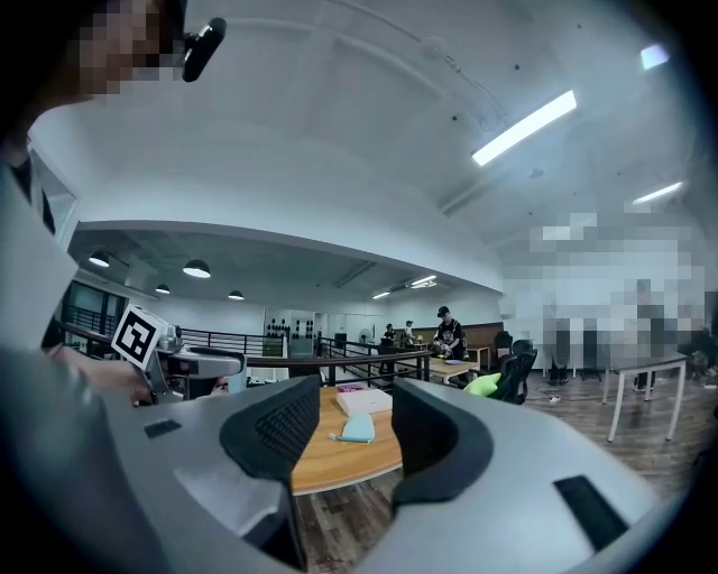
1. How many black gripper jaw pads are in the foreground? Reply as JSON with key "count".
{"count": 2}
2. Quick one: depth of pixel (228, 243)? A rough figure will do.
370 cm, roughly.
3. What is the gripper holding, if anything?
Nothing
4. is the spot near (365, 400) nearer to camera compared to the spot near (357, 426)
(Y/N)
N
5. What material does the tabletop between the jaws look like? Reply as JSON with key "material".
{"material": "wood"}
